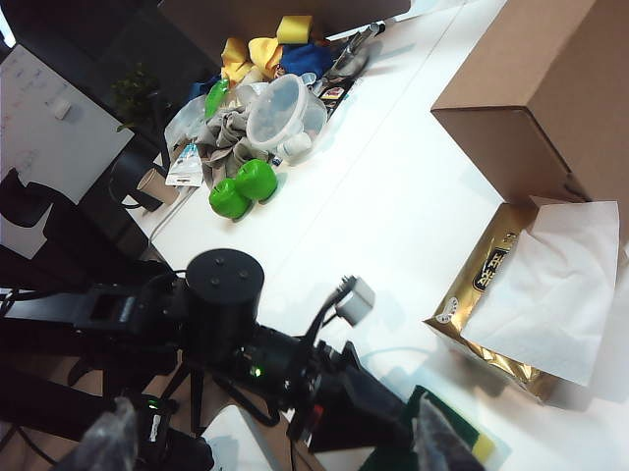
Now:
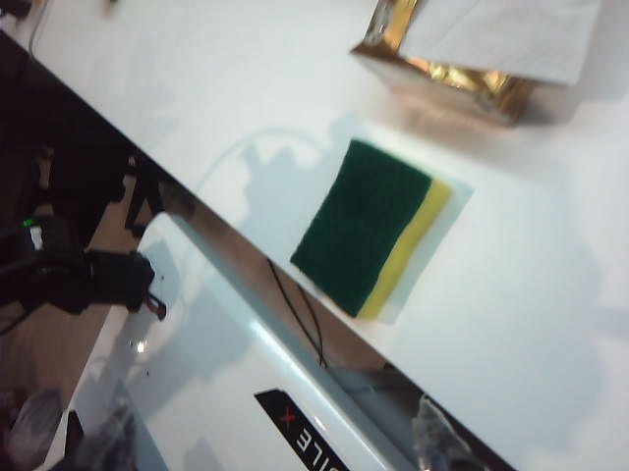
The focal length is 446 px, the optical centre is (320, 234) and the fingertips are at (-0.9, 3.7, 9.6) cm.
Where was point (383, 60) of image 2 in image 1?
[449, 336]
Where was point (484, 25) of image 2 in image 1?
[521, 331]
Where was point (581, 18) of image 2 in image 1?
[589, 341]
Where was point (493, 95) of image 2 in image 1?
[528, 381]
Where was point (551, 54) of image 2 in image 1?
[569, 362]
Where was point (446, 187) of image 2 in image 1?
[490, 443]
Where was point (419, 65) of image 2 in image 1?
[474, 347]
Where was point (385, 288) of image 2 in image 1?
out of view
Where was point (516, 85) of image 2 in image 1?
[545, 376]
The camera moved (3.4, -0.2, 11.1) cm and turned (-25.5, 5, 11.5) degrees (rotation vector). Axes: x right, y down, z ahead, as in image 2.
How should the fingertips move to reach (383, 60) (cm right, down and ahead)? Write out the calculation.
Match in image 1: (449, 336)
Lens distortion: small
Corrected for the turn = (449, 336) rotated by (25.5, -5, -11.5) degrees = (406, 111)
Shift in y = 111 - 60 = 51 px
Pixels from centre = 111 - 234 = -123 px
Depth = (focal length × move down - pixels from centre × move ahead) / shift = (446 × (-0.2) - (-123) × 11.1) / 51 = (-89.2 - (-1365.3)) / 51 = 1276.1 / 51 = 25.0 cm
Right of the camera = (x - centre x) × depth / focal length = (383 - 320) × 25.0 / 446 = 3.5 cm
Down from the camera = (y - centre y) × depth / focal length = (60 - 234) × 25.0 / 446 = -9.8 cm
From the fingertips = (right, down, depth) - fingertips = (3.5, -9.8, 25.0) - (-0.9, 3.7, 9.6) = (4.4, -13.5, 15.4) cm
Between the fingers? no
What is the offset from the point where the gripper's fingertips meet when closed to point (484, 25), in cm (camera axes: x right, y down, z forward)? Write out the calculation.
Match in image 1: (521, 331)
Lens distortion: small
Corrected for the turn = (521, 331) rotated by (25.5, -5, -11.5) degrees = (474, 92)
Shift in y = 92 - 25 = 67 px
Pixels from centre = 92 - 234 = -142 px
Depth = (focal length × move down - pixels from centre × move ahead) / shift = (446 × (-0.2) - (-142) × 11.1) / 67 = (-89.2 - (-1576.2)) / 67 = 1487 / 67 = 22.2 cm
Right of the camera = (x - centre x) × depth / focal length = (484 - 320) × 22.2 / 446 = 8.2 cm
Down from the camera = (y - centre y) × depth / focal length = (25 - 234) × 22.2 / 446 = -10.4 cm
From the fingertips = (right, down, depth) - fingertips = (8.2, -10.4, 22.2) - (-0.9, 3.7, 9.6) = (9.1, -14.1, 12.6) cm
Between the fingers? no
